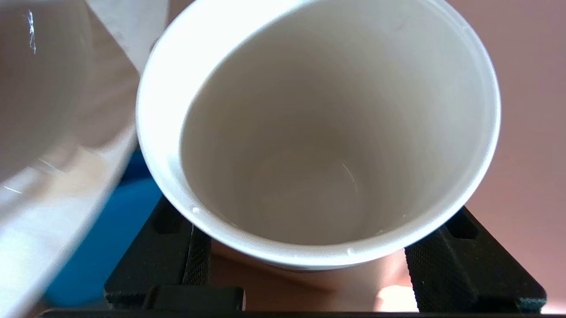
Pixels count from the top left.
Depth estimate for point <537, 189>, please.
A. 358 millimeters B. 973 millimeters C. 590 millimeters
A.
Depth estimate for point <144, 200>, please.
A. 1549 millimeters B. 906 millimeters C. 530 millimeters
C.
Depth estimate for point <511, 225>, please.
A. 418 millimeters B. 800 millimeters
A.
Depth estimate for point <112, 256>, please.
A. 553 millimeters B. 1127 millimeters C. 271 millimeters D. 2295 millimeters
A.
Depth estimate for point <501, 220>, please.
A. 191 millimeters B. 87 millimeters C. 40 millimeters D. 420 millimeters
D.
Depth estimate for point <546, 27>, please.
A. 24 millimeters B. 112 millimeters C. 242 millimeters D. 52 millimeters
C.
